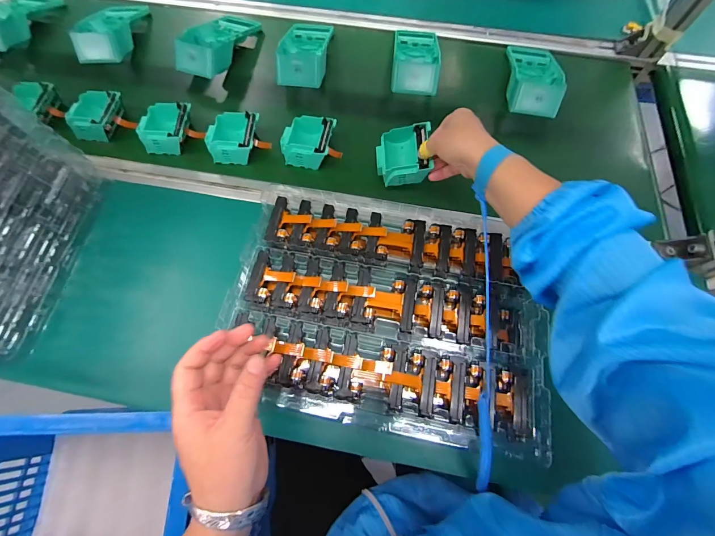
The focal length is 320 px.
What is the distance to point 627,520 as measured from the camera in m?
0.212

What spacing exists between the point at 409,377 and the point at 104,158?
0.557 meters

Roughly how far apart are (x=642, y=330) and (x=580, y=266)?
2.39 inches

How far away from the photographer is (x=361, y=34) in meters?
0.650

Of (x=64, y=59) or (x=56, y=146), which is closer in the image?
(x=56, y=146)

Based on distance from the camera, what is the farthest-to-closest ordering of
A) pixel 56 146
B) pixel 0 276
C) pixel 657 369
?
pixel 56 146, pixel 0 276, pixel 657 369

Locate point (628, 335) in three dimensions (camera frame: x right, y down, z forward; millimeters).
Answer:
(196, 49, 230)

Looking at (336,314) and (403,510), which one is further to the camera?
(403,510)

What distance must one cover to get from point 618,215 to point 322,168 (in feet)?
1.304

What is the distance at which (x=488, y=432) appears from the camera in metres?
0.316

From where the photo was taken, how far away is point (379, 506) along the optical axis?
0.432m

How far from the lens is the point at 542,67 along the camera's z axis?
0.602 metres

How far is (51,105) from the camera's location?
562 millimetres

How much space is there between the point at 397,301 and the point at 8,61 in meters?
0.923

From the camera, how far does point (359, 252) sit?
1.355 feet

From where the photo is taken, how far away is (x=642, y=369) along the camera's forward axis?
0.228 metres

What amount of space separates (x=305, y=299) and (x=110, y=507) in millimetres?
654

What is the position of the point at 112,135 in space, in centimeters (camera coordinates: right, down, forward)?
(-41.3, -22.2, 53.6)

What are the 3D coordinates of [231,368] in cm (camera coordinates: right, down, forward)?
(-11.5, 9.2, 29.0)

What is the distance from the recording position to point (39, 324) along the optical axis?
1.376ft

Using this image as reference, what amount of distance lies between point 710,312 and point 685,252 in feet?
1.038

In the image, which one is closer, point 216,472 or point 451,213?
point 216,472

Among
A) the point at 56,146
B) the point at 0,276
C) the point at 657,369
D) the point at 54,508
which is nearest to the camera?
the point at 657,369
